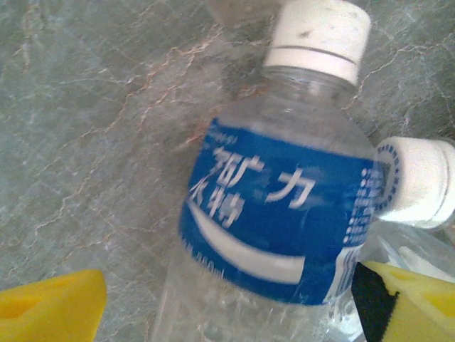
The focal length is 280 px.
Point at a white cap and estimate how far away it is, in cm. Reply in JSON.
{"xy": [321, 35], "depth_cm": 9.0}
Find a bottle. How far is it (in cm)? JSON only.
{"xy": [285, 184], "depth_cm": 7.2}
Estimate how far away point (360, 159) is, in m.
0.07
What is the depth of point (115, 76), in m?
0.13
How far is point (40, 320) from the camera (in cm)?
6.5
